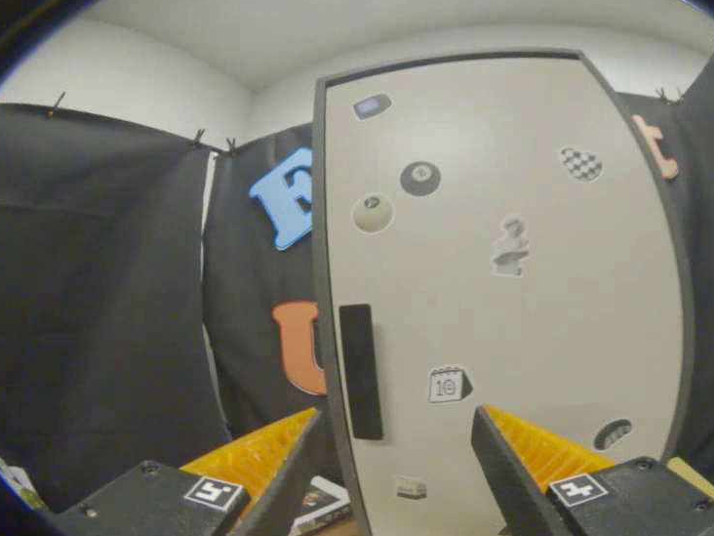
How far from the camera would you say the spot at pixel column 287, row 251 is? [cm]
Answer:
About 111.8 centimeters
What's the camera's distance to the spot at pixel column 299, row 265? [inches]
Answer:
About 42.8 inches
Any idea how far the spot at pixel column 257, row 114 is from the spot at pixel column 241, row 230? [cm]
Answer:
About 105.1 centimeters
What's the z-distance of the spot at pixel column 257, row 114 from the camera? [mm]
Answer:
About 1674 millimeters
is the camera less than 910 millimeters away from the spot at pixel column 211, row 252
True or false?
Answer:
False
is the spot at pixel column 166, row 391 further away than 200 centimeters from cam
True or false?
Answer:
False
